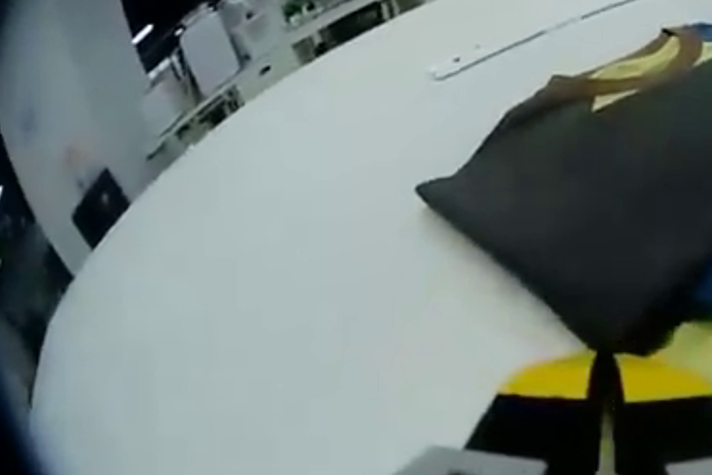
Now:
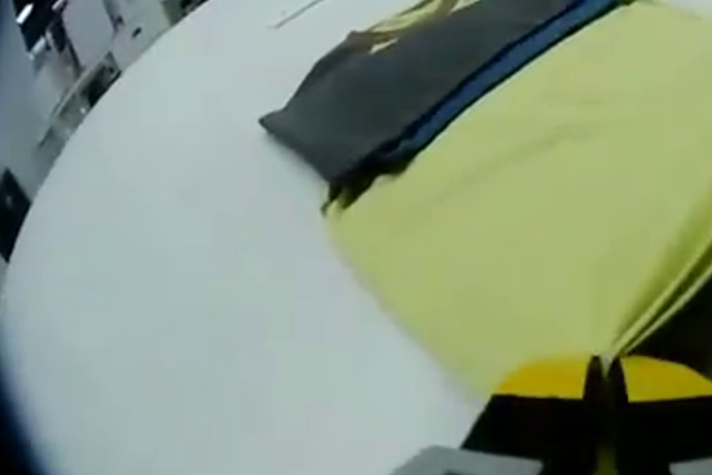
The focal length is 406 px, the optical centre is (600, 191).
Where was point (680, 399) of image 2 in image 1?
on the gripper
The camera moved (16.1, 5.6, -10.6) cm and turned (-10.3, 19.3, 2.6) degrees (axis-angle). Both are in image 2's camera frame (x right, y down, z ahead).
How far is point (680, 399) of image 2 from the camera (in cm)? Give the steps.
In image 1: it moves with the camera, so can't triangulate
Estimated depth ≈ 8.7 cm
